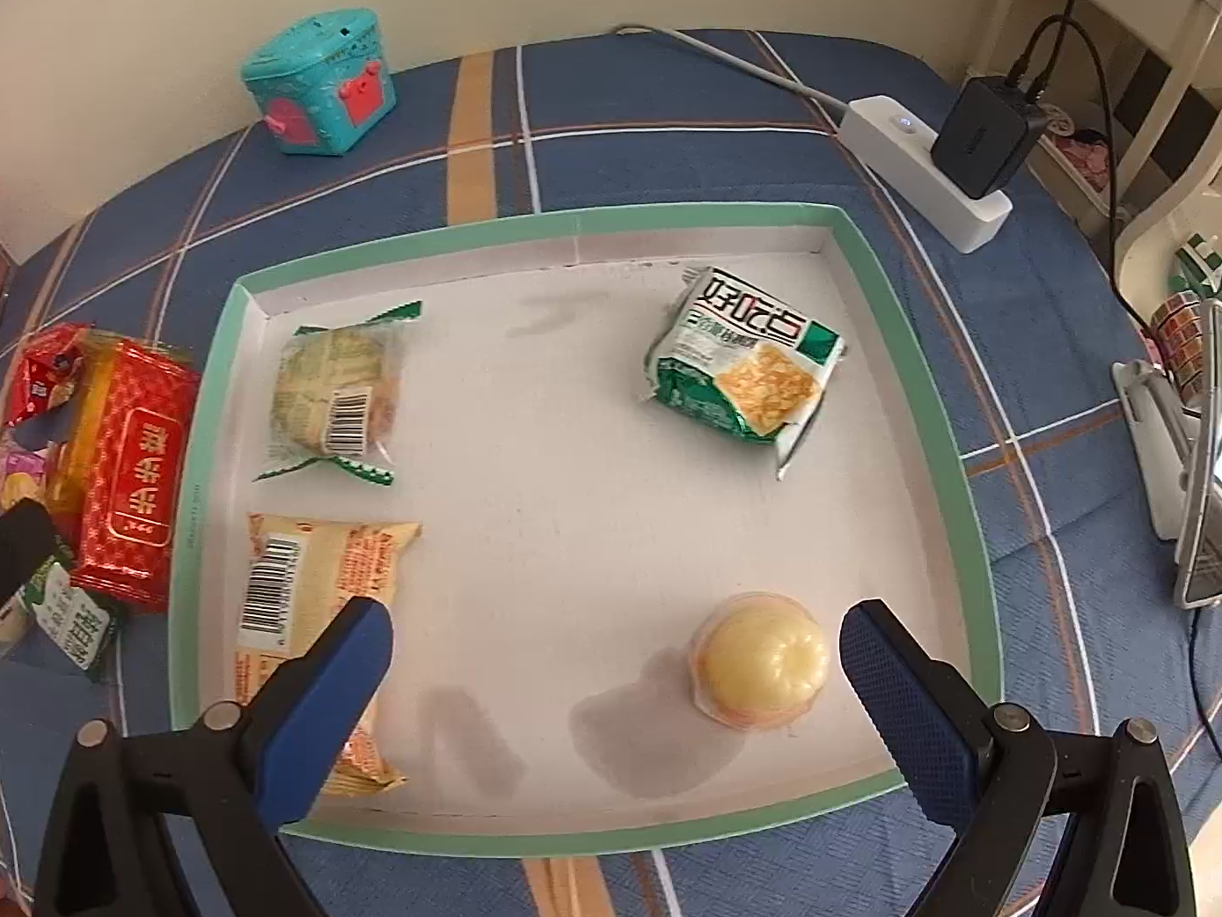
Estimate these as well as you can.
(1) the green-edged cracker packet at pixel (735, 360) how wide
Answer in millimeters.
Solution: 60 millimeters
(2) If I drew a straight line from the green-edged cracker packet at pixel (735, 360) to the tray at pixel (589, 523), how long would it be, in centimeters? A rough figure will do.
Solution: 8 centimeters
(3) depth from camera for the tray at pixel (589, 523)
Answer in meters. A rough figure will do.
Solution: 0.19 meters
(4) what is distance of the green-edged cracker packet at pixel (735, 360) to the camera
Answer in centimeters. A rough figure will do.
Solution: 18 centimeters
